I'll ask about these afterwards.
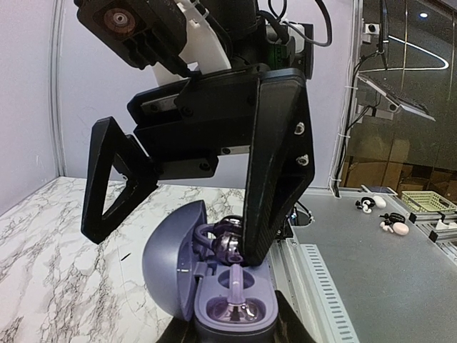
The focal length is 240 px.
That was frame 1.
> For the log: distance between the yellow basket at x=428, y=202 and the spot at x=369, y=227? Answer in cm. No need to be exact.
around 71 centimetres
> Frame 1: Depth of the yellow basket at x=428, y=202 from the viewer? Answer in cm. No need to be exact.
around 93 centimetres
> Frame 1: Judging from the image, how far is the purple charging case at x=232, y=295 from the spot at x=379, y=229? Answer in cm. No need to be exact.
around 64 centimetres
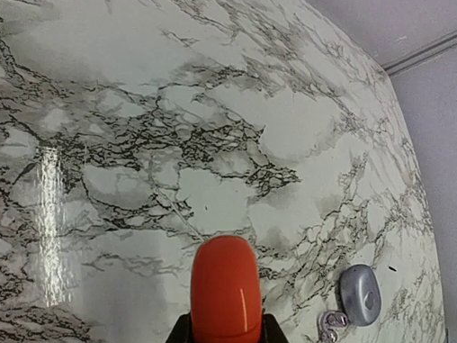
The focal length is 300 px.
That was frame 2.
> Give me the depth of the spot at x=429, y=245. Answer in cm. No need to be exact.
around 54 centimetres
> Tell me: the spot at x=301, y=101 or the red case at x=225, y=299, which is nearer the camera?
the red case at x=225, y=299
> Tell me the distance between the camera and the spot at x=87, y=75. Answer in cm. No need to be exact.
around 16 centimetres
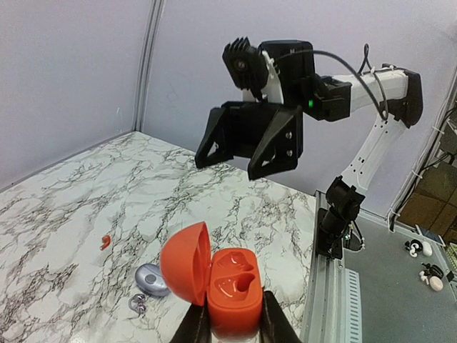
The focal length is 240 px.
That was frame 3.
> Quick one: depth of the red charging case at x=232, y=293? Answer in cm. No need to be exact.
around 8 centimetres
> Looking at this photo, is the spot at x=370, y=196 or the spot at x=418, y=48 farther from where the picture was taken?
the spot at x=370, y=196
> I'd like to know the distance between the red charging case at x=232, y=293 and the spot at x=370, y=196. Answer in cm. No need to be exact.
around 80 centimetres
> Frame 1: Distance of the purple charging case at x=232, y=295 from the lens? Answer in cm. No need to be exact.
around 7 centimetres
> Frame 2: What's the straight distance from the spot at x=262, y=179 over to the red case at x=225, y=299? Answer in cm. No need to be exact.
around 16 centimetres
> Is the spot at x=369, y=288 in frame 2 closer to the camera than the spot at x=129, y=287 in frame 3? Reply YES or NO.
YES
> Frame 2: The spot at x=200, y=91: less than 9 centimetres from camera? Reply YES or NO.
NO
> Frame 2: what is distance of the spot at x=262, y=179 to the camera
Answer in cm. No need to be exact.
around 23 centimetres
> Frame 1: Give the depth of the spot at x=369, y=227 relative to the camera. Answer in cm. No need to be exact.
around 57 centimetres
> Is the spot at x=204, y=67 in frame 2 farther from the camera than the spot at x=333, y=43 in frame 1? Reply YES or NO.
NO
